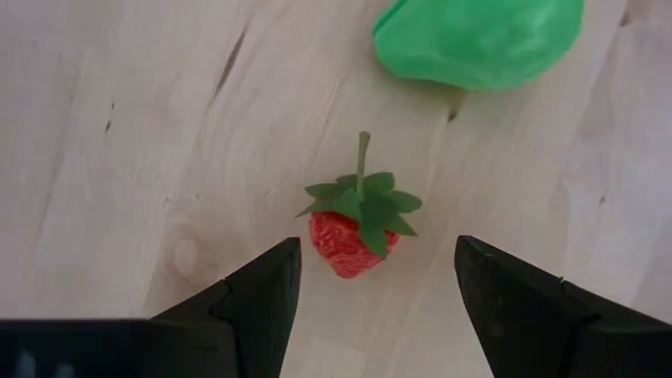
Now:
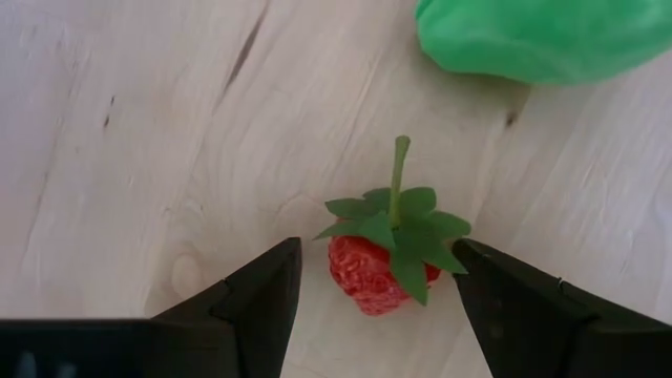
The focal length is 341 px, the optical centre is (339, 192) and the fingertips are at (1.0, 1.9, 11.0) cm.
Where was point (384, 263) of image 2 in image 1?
[354, 231]
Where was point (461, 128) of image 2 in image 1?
[412, 124]
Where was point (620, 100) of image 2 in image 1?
[534, 101]
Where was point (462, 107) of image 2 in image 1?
[412, 107]
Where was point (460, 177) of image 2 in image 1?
[413, 163]
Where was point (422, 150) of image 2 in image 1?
[381, 142]
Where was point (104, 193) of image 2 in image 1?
[109, 188]
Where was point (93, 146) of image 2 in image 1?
[97, 147]
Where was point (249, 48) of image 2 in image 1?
[234, 59]
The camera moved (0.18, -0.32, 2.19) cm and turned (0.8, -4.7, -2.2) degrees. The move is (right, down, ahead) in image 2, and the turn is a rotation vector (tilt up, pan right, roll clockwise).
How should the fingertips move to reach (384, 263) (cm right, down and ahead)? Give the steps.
Match in image 1: (354, 231)
Lens distortion: small
With the camera's turn undone = (354, 231) rotated by (-0.8, 4.7, 2.2) degrees = (381, 237)
Disparity in y = 237 - 263 = -26 px
Pixels from centre = 237 - 192 = 45 px
Depth = (focal length · move down - pixels from centre · move ahead) / disparity = (341 · (-0.32) - 45 · 2.19) / (-26) = (-109.12 - 98.55) / (-26) = -207.67 / (-26) = 8.0 cm
Right of the camera = (x - centre x) · depth / focal length = (384 - 339) · 8.0 / 341 = 1.1 cm
Down from the camera = (y - centre y) · depth / focal length = (263 - 192) · 8.0 / 341 = 1.7 cm
Offset = (right, down, depth) - fingertips = (1.1, 1.7, 8.0) - (1.0, 1.9, 11.0) = (0.1, -0.2, -3.0) cm
Between the fingers? maybe
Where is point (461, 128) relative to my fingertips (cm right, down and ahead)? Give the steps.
Match in image 1: (412, 124)
Lens distortion: small
With the camera's turn undone = (412, 124) rotated by (-0.8, 4.7, 2.2) degrees = (444, 131)
Disparity in x = 444 - 461 = -17 px
Pixels from centre = 444 - 339 = 105 px
Depth = (focal length · move right - pixels from centre · move ahead) / disparity = (341 · 0.18 - 105 · 2.19) / (-17) = (61.38 - 229.95) / (-17) = -168.57 / (-17) = 9.9 cm
Right of the camera = (x - centre x) · depth / focal length = (461 - 339) · 9.9 / 341 = 3.5 cm
Down from the camera = (y - centre y) · depth / focal length = (128 - 192) · 9.9 / 341 = -1.9 cm
Offset = (right, down, depth) - fingertips = (3.5, -1.9, 9.9) - (1.0, 1.9, 11.0) = (2.5, -3.8, -1.1) cm
Between the fingers? no
